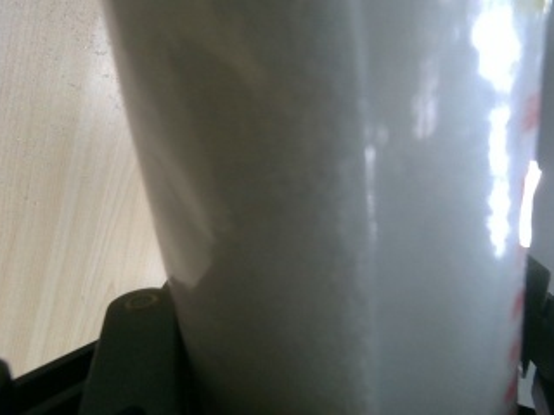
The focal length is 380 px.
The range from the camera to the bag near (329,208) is 0.050 m.
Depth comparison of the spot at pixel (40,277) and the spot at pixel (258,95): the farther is the spot at pixel (40,277).
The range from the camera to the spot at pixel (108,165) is 0.247 m.
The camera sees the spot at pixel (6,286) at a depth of 0.202 m.
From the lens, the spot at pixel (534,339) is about 0.070 m away.
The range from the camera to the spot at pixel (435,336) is 0.058 m.
